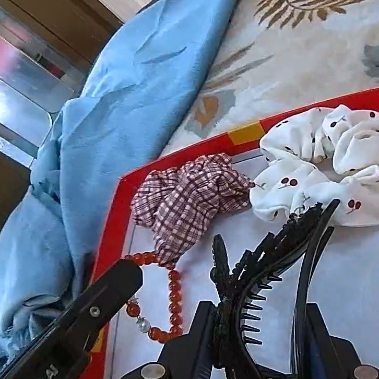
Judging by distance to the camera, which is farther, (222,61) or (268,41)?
(222,61)

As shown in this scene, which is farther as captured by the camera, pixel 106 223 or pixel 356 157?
pixel 106 223

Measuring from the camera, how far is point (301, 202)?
138 millimetres

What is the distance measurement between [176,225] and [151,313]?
0.074 metres

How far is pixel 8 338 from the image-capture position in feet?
1.080

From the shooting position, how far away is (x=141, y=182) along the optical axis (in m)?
0.285

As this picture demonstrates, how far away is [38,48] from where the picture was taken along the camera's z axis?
0.871m

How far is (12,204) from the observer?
2.793 feet

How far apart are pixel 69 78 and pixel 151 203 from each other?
0.911 meters

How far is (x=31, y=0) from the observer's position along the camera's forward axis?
0.815m

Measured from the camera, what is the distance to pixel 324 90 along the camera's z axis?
8.79 inches

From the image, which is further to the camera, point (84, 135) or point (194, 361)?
point (84, 135)

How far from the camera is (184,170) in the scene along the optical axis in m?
0.218

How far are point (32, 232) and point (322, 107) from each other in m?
0.322

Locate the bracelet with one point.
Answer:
(162,301)

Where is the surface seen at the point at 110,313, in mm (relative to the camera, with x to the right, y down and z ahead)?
(-41, 58, 145)

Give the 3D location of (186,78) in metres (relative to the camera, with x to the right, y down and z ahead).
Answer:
(-0.007, -0.126, 0.353)

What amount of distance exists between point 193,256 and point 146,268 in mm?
49
